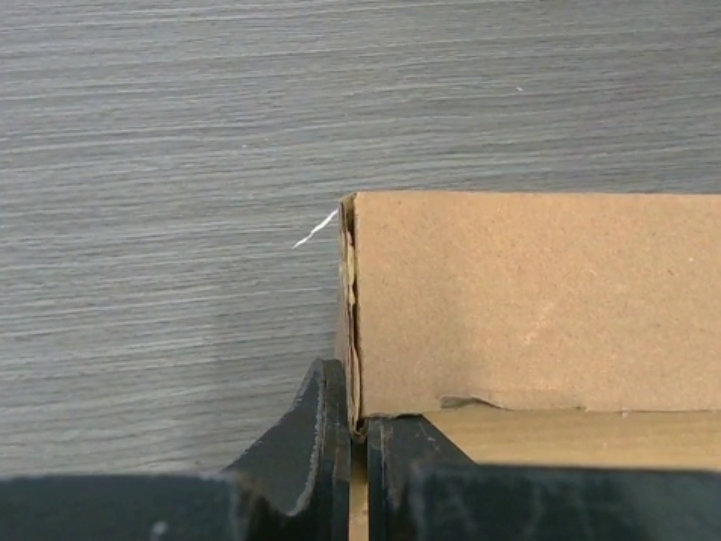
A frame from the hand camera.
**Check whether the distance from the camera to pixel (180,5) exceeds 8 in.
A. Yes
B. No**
A. Yes

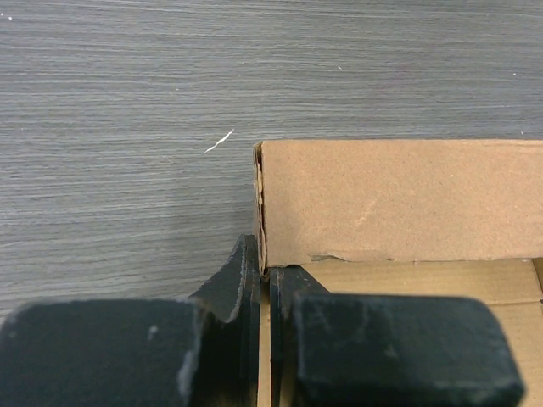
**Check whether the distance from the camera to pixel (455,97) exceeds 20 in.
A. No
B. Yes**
A. No

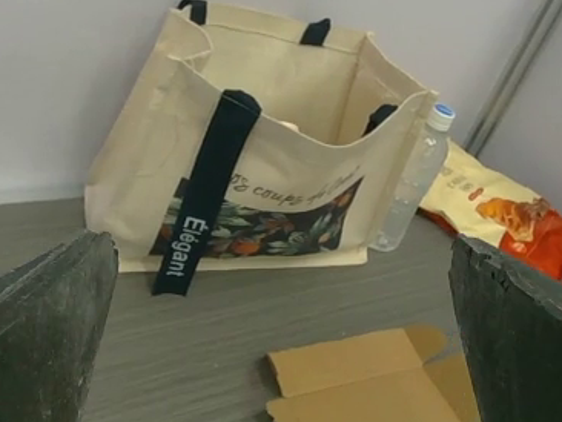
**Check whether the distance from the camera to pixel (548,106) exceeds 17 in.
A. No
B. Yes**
B. Yes

